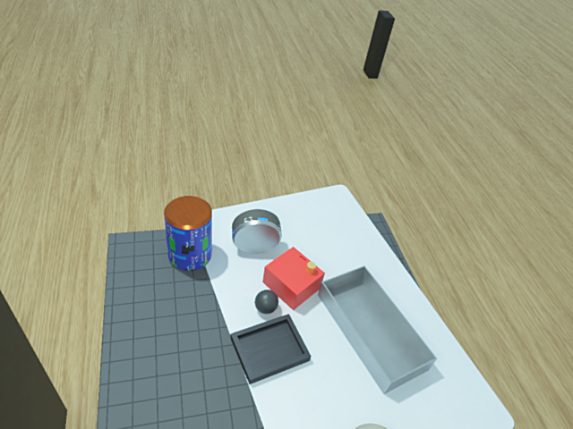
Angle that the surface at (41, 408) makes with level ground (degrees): 90
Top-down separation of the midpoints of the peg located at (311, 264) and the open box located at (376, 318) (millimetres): 126
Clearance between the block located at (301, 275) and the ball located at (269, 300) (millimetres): 12
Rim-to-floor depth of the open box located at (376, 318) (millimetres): 35
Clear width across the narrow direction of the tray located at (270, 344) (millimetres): 62
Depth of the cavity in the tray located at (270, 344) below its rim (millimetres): 8
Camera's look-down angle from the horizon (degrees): 45
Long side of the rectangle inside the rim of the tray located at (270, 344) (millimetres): 82
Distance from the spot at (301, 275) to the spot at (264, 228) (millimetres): 100
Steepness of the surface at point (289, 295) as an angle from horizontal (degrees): 89
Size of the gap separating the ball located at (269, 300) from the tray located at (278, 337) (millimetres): 11
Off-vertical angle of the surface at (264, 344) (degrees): 90
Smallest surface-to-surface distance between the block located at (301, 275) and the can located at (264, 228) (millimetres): 26
